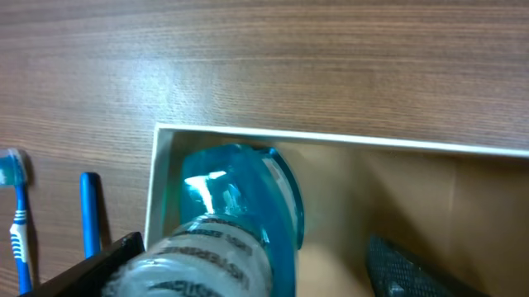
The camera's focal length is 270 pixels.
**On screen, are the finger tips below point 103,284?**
no

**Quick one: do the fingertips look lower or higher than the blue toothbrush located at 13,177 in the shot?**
lower

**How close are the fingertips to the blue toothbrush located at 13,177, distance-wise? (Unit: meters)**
0.289m

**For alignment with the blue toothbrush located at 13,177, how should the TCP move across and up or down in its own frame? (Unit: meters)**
0.241m left / 0.062m down

